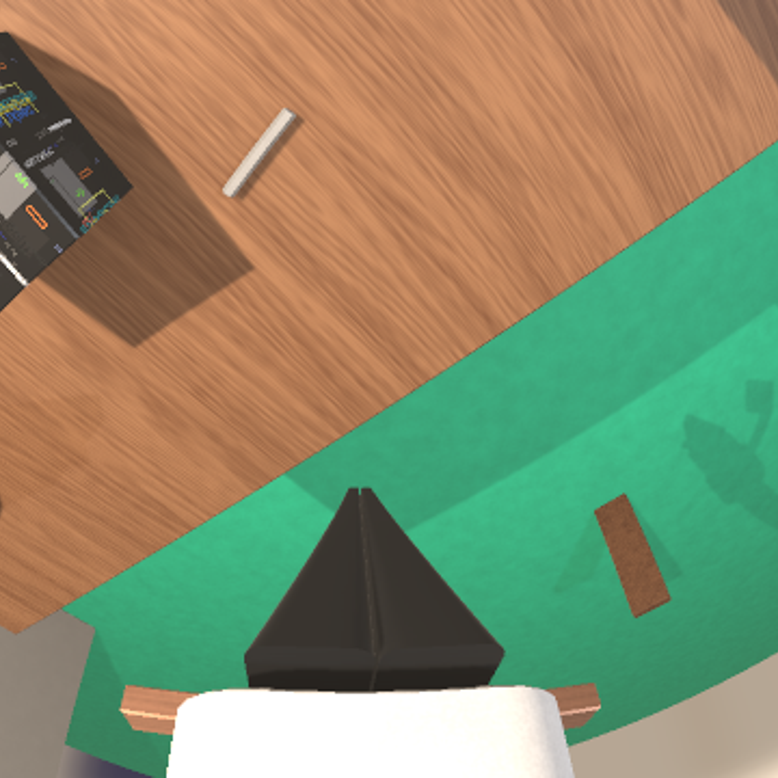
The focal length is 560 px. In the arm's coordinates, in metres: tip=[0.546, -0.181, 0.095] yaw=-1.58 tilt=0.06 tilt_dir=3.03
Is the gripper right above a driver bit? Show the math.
Driver bit: at (258, 152)
Spot straight below the gripper: (348, 285)
Offset right in the picture ~ -0.037 m
Offset up in the picture ~ 0.058 m
Picture right, in the arm's axes = (cos(yaw), sin(yaw)) = (cos(-1.58), sin(-1.58)) = (-0.009, -1.000)
Picture up, in the arm's axes = (-sin(yaw), cos(yaw)) = (1.000, -0.009)
Move = offset right * picture right + offset up * picture up = -0.037 * (-0.009, -1.000) + 0.058 * (1.000, -0.009) = (0.058, 0.036) m
Goal = tip + move = (0.546, -0.181) + (0.058, 0.036) = (0.604, -0.145) m
Distance to move = sqrt(0.058**2 + 0.036**2) = 0.068 m
Lined up (within 0.02 m)? 0.068 >= 0.02, so no
